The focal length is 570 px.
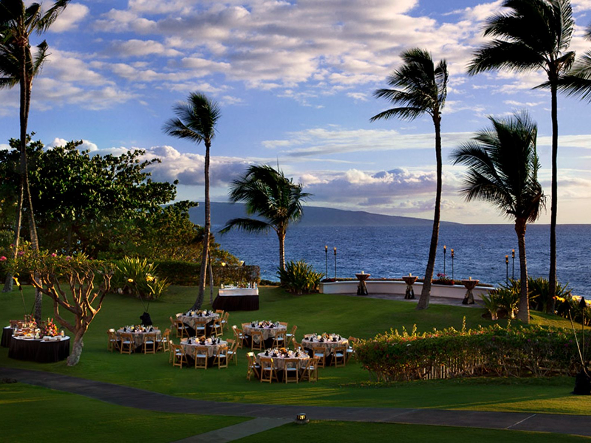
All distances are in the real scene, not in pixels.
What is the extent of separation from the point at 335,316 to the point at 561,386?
1430 cm

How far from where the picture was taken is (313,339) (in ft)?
62.2

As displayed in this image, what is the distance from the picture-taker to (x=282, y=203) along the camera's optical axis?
109ft

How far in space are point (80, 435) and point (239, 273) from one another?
2522cm

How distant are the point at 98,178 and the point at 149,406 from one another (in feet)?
91.8

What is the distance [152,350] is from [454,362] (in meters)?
11.3

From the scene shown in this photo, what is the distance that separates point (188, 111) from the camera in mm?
27301

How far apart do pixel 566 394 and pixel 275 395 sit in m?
6.22

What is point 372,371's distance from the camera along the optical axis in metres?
16.0

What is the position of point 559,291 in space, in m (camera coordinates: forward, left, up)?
(25.60, -11.79, -3.12)

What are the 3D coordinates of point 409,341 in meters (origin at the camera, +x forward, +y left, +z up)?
(14.58, -2.92, -3.07)

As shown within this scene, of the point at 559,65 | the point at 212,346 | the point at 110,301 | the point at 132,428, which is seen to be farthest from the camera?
the point at 110,301

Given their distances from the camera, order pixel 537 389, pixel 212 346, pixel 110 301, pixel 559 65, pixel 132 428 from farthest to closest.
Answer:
pixel 110 301, pixel 559 65, pixel 212 346, pixel 537 389, pixel 132 428

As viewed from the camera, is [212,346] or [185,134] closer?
[212,346]

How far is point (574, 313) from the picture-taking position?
938 inches

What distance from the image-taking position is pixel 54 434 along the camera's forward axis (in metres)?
9.71

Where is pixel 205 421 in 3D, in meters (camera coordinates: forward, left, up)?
(10.34, 1.65, -3.65)

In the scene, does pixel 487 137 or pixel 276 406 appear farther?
pixel 487 137

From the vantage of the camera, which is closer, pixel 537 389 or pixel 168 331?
pixel 537 389

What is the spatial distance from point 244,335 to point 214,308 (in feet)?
24.6

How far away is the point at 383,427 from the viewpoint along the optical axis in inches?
353

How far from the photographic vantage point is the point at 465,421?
9.07m

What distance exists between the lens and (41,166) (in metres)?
35.5
